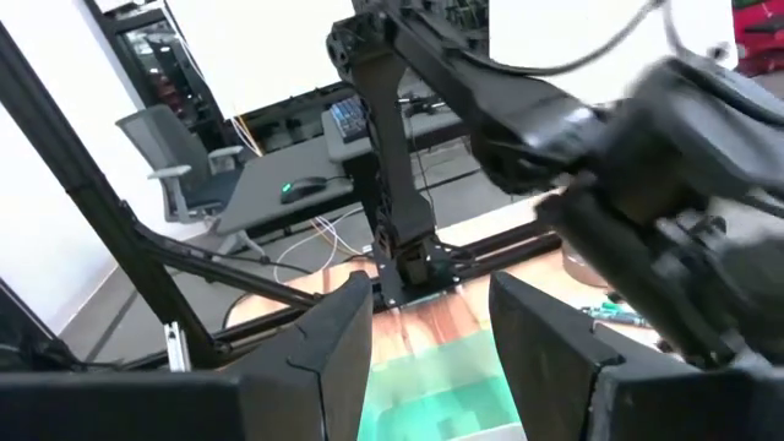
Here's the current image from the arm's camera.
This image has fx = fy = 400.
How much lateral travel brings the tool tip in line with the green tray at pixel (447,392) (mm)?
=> Right by 47 millimeters.
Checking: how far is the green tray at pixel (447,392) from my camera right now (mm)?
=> About 480 millimeters.
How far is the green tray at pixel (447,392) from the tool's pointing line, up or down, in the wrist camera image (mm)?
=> Down by 309 millimeters.
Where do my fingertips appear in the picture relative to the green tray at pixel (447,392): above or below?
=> Above.
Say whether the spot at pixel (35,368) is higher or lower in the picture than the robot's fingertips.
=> Lower.
